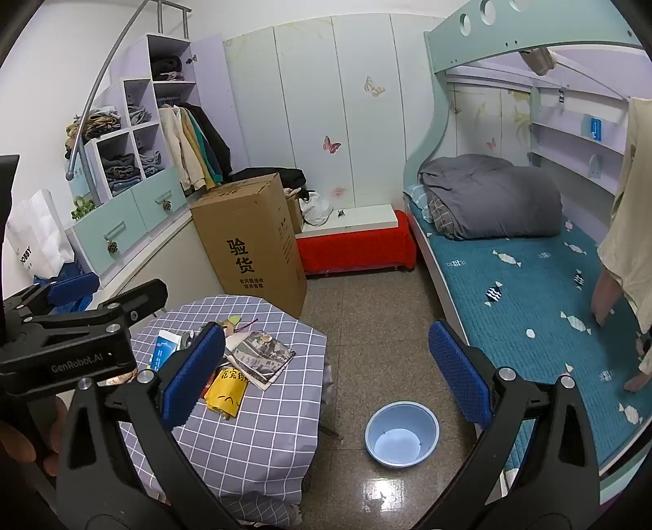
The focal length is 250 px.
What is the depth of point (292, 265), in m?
1.480
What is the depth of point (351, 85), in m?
1.414
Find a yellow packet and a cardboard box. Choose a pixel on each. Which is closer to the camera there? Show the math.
Yellow packet: at (225, 394), depth ≈ 36.8 cm
Cardboard box: at (293, 203), depth ≈ 158.5 cm
Compare the depths: 36.8 < 158.5
Closer to the camera: yellow packet
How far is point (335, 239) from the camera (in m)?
1.630
